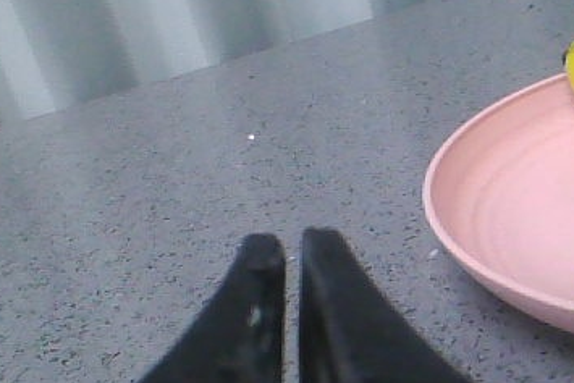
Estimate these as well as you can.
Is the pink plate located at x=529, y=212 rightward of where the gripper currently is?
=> Yes.
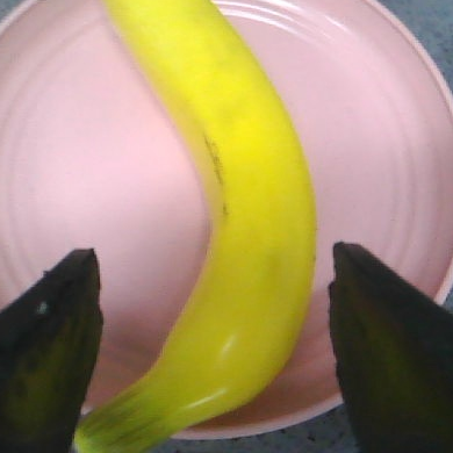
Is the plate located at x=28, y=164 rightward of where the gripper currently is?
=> No.
